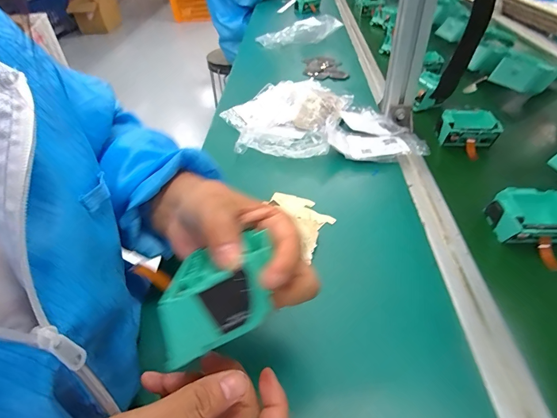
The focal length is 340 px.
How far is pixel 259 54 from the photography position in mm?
1417

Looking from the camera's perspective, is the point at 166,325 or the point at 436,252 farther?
the point at 436,252

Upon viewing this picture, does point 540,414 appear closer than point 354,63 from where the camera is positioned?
Yes

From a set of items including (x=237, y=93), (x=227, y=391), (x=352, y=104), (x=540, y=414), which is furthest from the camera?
(x=237, y=93)

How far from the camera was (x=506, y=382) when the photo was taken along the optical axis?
10.48 inches

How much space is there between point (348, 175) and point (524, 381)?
0.950ft

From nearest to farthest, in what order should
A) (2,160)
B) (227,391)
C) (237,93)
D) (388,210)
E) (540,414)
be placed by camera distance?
1. (2,160)
2. (227,391)
3. (540,414)
4. (388,210)
5. (237,93)

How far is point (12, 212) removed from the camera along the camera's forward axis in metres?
0.154

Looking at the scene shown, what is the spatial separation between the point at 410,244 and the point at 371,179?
0.114 m

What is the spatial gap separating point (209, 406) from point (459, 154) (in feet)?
1.611

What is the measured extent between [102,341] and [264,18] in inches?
55.36

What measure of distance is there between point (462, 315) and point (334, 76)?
578 mm

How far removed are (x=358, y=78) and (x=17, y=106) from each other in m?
0.666

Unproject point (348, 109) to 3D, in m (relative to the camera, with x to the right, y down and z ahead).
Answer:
(0.119, -0.171, 0.583)

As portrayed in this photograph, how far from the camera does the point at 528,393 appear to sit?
259 mm

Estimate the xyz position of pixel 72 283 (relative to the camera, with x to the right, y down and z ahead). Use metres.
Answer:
(-0.116, 0.042, 0.195)

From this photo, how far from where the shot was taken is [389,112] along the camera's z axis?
0.555 meters

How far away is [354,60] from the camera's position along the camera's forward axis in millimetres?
797

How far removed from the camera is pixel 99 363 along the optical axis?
204mm

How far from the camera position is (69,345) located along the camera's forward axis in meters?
0.176

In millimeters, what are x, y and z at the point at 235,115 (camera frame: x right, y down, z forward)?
(-74, -163, 599)

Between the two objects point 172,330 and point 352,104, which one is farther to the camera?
point 352,104

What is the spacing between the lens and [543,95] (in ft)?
2.091
